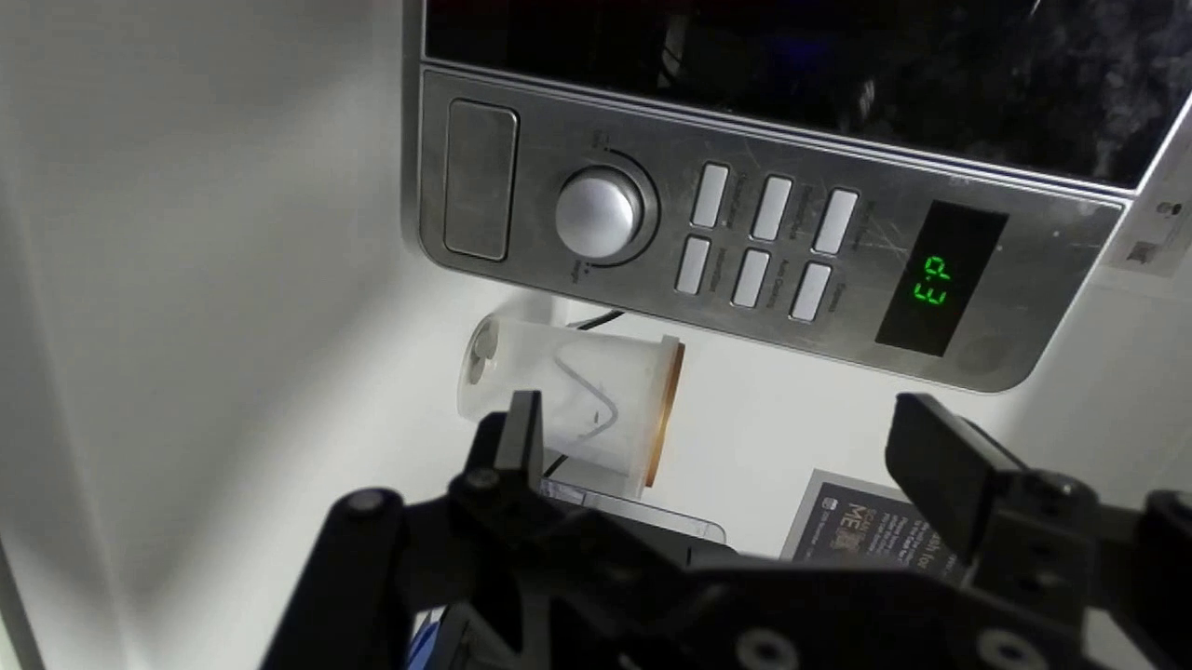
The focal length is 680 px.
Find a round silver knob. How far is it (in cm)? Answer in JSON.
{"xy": [600, 213], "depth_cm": 23.2}
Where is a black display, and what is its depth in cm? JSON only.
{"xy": [941, 278], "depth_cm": 22.6}
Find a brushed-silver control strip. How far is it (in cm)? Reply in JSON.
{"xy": [652, 280], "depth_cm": 24.9}
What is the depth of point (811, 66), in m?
0.209
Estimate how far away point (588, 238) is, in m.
0.237
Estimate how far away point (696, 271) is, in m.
0.242
